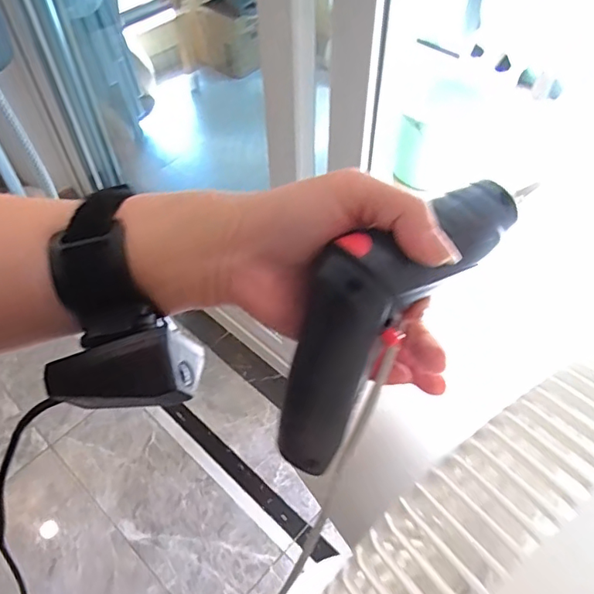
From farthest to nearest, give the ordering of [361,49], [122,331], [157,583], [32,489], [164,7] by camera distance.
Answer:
[164,7]
[32,489]
[157,583]
[361,49]
[122,331]

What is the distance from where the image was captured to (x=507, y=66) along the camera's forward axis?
6.612 feet

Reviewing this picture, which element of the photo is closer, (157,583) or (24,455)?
(157,583)

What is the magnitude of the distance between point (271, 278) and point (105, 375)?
0.090 meters

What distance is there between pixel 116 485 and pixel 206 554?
286 millimetres

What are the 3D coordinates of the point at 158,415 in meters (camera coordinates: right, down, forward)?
(-0.357, 0.307, 1.367)

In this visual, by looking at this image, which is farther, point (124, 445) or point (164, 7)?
point (164, 7)

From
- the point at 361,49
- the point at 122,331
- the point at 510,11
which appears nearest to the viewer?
the point at 122,331

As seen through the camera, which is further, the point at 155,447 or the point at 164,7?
the point at 164,7

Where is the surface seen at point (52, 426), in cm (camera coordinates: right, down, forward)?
(-61.8, 32.8, 134.0)

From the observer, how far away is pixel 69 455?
130.1 cm

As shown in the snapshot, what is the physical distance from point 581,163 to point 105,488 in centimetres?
206.4

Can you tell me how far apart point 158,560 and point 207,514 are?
136mm

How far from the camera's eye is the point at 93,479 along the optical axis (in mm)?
1272

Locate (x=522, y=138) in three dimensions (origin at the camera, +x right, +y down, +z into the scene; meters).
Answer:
(0.907, -0.637, 2.129)

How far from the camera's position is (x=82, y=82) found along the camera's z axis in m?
1.853

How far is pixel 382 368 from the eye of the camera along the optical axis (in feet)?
0.894

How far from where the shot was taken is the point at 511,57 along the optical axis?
2.012 metres

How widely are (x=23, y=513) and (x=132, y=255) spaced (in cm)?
122.7

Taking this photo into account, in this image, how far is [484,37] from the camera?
2.042 meters

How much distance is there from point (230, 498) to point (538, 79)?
1.897 meters

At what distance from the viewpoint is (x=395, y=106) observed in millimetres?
1770

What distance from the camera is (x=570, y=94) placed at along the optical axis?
6.752 feet
